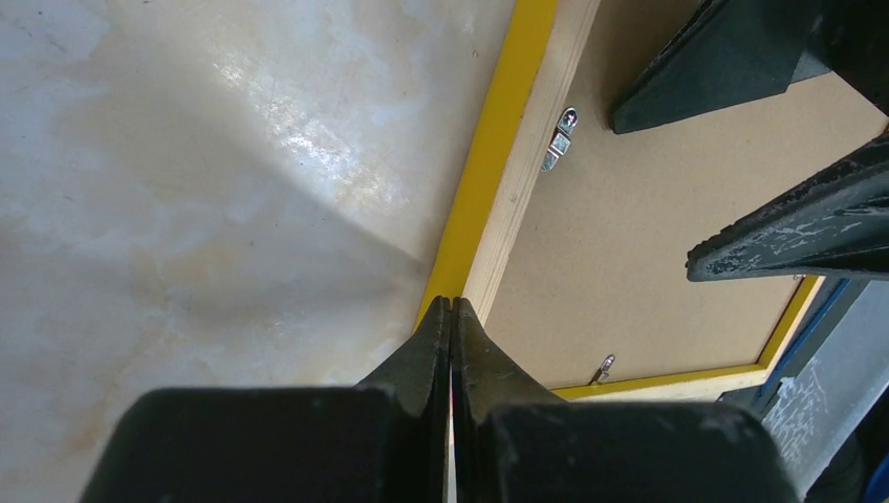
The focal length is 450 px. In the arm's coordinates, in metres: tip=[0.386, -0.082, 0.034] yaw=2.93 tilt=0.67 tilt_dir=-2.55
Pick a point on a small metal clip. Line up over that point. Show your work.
Small metal clip: at (600, 376)
Spot straight below the gripper: (427, 287)
Offset right in the picture ~ 0.096 m
Offset up in the picture ~ -0.076 m
Picture right, in the arm's axes = (cos(yaw), sin(yaw)) = (cos(2.93), sin(2.93)) = (-0.978, 0.210)
Picture up, in the arm's axes = (-sin(yaw), cos(yaw)) = (-0.210, -0.978)
Move = offset right * picture right + offset up * picture up = 0.096 * (-0.978, 0.210) + (-0.076) * (-0.210, -0.978) = (-0.078, 0.094) m
New position = tip + move = (0.386, -0.082) + (-0.078, 0.094) = (0.308, 0.012) m
Distance to move = sqrt((-0.078)**2 + 0.094**2) = 0.122 m
Lined up already (within 0.02 m)? 0.122 >= 0.02, so no
